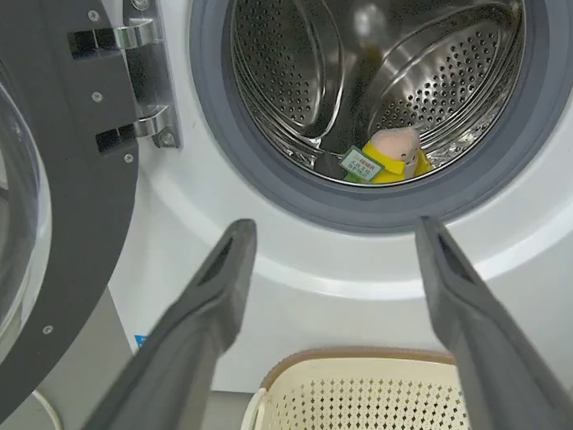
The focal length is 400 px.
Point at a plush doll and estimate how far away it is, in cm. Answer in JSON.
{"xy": [394, 161], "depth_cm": 52.1}
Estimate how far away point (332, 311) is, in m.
0.477
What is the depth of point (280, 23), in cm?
42.7
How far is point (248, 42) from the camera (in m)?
0.421
